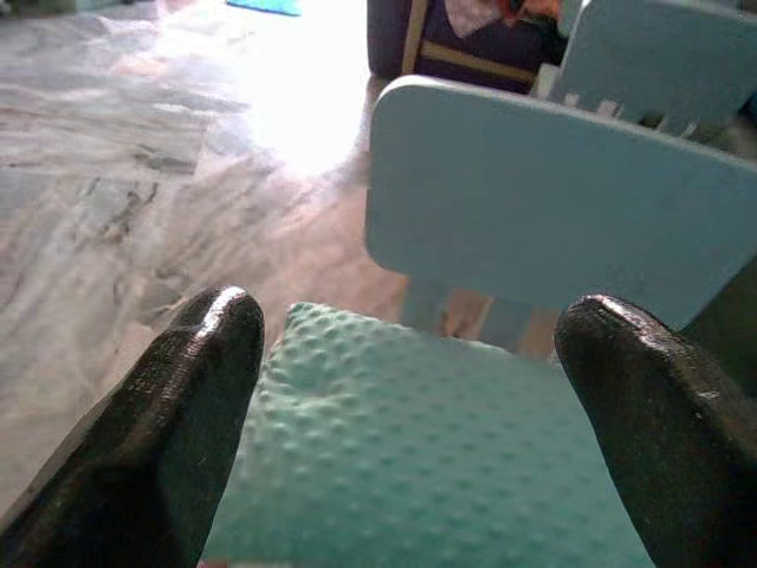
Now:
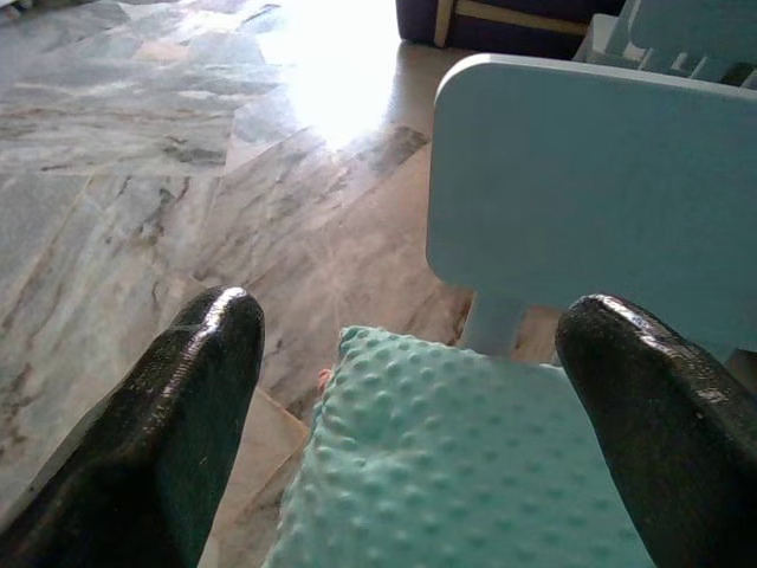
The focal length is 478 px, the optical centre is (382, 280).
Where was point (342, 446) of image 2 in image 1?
[281, 391]
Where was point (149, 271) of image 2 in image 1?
[112, 267]
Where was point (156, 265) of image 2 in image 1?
[120, 262]
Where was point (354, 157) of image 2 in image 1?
[319, 176]
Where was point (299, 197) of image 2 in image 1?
[264, 208]
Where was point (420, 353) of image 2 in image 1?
[355, 322]
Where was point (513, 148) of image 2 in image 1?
[435, 151]
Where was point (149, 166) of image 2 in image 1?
[119, 170]
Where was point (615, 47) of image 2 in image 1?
[557, 95]
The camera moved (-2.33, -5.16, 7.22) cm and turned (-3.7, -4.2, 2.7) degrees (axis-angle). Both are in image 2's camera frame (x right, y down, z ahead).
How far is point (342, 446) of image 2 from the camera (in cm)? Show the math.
Same point in image 1: (281, 391)
Lens distortion: small
With the camera's turn undone = (281, 391) rotated by (3.7, 4.2, -2.7) degrees = (323, 361)
Shift in y = 361 − 446 = -85 px
Pixels from centre = 361 − 280 = 81 px
Depth = (focal length × move down − pixels from centre × move ahead) / shift = (478 × (-5.16) − 81 × 7.22) / (-85) = (-2466.48 − 584.82) / (-85) = -3051.3 / (-85) = 35.9 cm
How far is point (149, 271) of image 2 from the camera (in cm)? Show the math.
Same point in image 1: (112, 267)
Lens distortion: small
With the camera's turn undone = (112, 267) rotated by (3.7, 4.2, -2.7) degrees = (155, 249)
Shift in y = 249 − 271 = -22 px
Pixels from centre = 249 − 280 = -31 px
Depth = (focal length × move down − pixels from centre × move ahead) / shift = (478 × (-5.16) − (-31) × 7.22) / (-22) = (-2466.48 − (-223.82)) / (-22) = -2242.66 / (-22) = 101.9 cm
